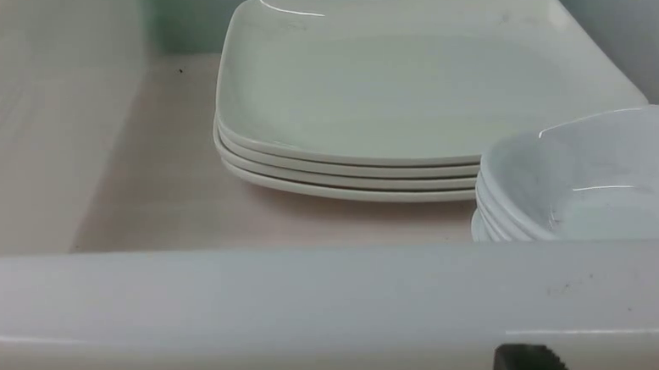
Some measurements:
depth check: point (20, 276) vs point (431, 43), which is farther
Point (431, 43)
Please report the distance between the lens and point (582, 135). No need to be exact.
36 cm
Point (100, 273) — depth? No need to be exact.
15 cm
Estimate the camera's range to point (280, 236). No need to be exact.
40 cm
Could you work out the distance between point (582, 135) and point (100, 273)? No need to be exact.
27 cm
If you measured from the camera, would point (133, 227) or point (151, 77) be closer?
Point (133, 227)
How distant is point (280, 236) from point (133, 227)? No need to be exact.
8 cm
